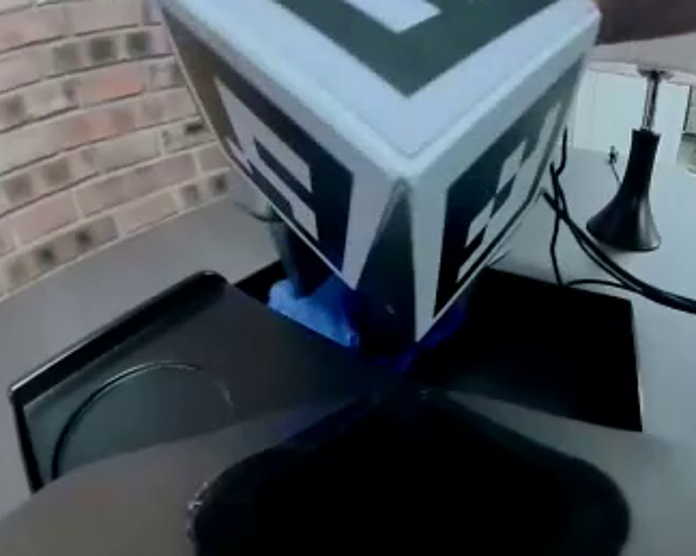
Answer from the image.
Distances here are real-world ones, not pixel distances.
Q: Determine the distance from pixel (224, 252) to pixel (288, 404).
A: 12.1 inches.
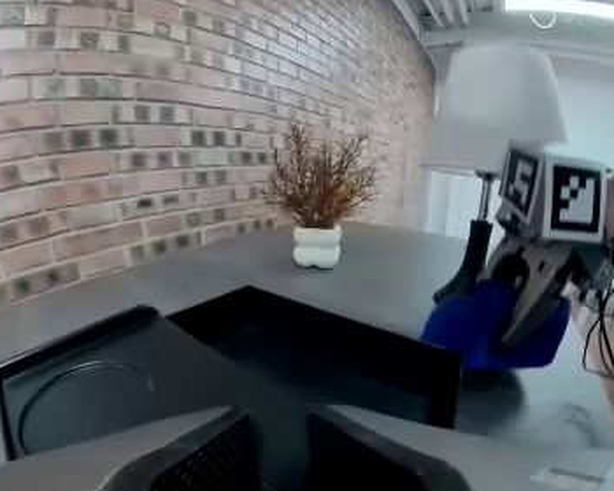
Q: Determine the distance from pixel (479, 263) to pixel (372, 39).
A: 69.9 inches.
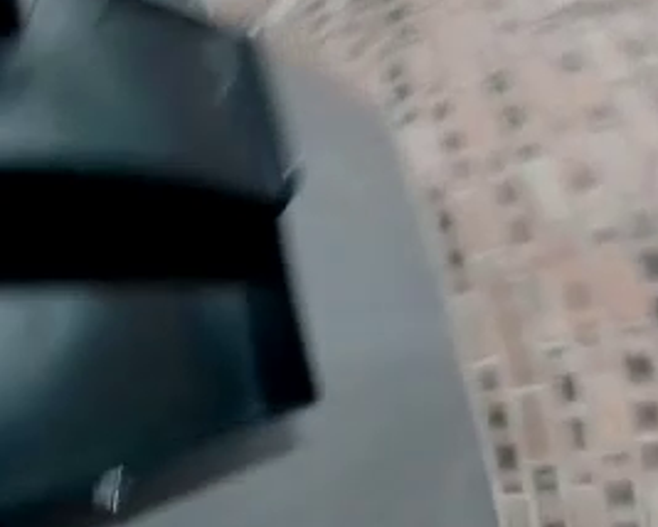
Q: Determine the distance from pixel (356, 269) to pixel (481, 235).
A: 13.4 inches.
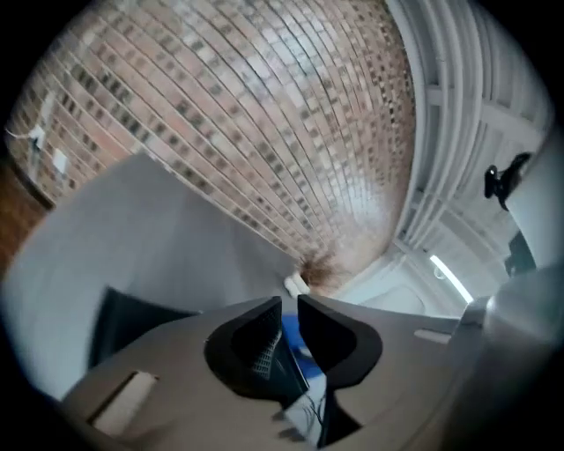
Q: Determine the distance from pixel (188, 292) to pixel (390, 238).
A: 125.3 inches.
